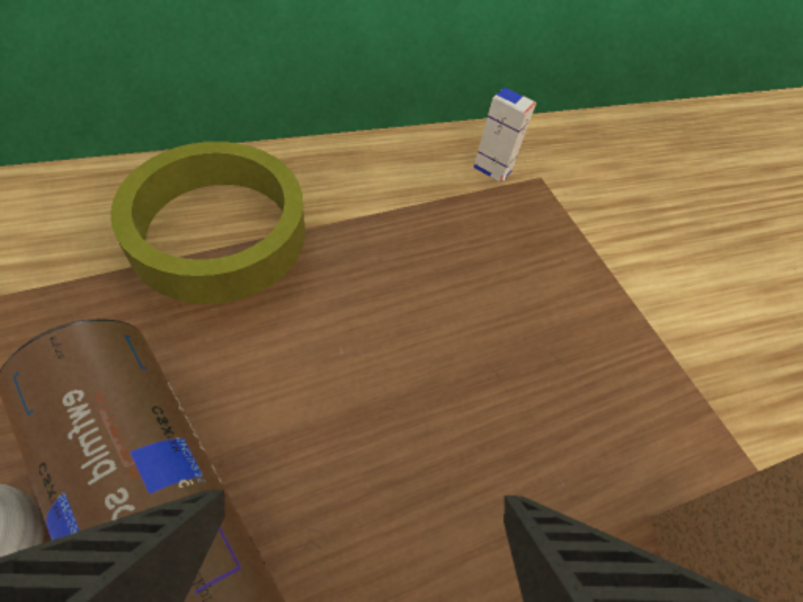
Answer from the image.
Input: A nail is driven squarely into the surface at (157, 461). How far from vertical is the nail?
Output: 30°
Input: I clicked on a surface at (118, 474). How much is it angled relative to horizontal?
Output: 5°
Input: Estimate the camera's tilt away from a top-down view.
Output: 34°
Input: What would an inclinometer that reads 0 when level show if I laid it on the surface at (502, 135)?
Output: 90°
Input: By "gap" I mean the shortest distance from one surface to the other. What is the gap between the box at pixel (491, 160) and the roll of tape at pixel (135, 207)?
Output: 11.8 cm
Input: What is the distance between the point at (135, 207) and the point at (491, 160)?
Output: 20.8 cm
